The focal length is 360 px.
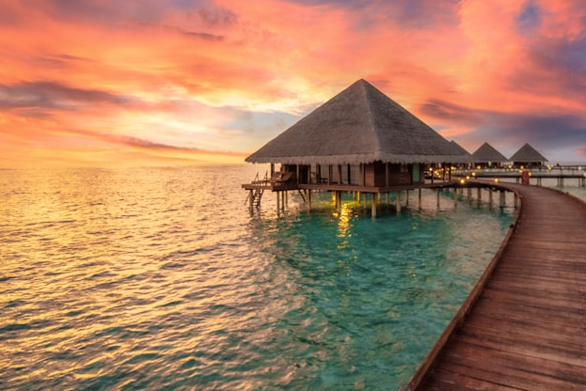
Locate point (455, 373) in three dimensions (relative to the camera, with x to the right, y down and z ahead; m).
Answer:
(2.12, 2.28, 4.50)

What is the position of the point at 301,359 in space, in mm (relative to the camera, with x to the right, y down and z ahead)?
(298, 3441, 8024)

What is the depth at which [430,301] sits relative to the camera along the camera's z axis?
1018 centimetres

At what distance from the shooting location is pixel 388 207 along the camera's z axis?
94.8ft

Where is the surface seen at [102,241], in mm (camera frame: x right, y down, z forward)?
(-10968, 2559, 24193)

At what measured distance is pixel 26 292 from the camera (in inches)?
586

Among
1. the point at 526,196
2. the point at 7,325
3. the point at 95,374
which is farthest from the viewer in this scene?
the point at 526,196

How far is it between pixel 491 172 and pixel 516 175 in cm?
491

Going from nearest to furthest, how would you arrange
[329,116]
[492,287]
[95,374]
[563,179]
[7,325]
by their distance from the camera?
1. [492,287]
2. [95,374]
3. [7,325]
4. [329,116]
5. [563,179]

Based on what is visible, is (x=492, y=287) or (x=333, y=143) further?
(x=333, y=143)

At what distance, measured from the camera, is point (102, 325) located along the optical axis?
11129 mm

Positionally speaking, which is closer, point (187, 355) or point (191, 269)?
point (187, 355)

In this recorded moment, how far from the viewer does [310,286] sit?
1259 centimetres

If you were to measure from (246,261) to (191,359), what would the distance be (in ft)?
25.9

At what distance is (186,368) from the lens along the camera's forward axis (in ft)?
27.3

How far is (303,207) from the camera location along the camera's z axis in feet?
112

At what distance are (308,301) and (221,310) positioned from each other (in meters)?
2.52

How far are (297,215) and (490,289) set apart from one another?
22.1 metres

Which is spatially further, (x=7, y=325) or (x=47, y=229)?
(x=47, y=229)

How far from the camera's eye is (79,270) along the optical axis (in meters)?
17.5

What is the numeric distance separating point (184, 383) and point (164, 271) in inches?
352

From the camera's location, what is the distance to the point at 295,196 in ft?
165

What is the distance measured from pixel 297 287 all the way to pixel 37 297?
28.9ft
